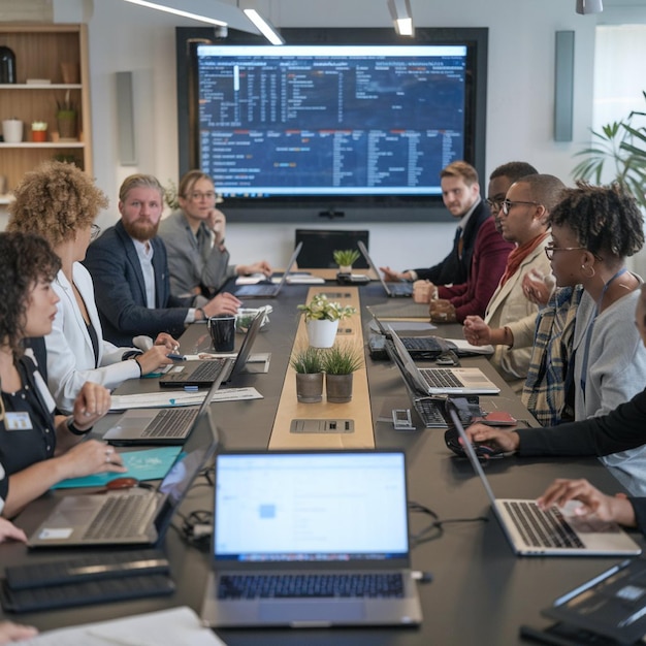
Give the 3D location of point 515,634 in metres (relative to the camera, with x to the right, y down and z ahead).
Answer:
(0.27, 0.44, 1.35)

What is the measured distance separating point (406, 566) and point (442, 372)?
1608mm

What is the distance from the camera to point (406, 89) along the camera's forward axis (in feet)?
23.2

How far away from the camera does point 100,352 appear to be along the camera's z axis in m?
3.26

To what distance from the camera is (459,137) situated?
281 inches

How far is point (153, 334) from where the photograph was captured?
165 inches

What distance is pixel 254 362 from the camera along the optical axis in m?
3.20

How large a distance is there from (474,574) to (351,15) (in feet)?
20.0

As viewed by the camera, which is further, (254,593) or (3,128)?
(3,128)

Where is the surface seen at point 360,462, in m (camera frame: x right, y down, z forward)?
(0.06, 0.22, 1.50)

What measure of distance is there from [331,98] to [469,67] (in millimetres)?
1031

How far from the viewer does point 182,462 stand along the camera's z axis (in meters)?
1.72

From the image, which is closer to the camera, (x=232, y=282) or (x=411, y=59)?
(x=232, y=282)

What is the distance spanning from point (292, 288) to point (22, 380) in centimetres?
326

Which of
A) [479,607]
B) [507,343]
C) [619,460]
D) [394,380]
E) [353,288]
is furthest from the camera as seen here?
[353,288]

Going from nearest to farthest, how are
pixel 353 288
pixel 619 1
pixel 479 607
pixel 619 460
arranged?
pixel 479 607, pixel 619 460, pixel 353 288, pixel 619 1

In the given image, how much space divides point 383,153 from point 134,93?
75.8 inches

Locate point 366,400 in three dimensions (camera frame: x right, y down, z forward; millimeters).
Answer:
(124, 220, 2691)

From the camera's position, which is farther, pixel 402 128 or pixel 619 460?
pixel 402 128

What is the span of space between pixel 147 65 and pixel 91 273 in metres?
3.47

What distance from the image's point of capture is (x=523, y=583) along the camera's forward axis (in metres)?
1.51

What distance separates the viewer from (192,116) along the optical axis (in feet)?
23.3

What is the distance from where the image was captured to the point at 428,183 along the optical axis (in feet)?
23.7
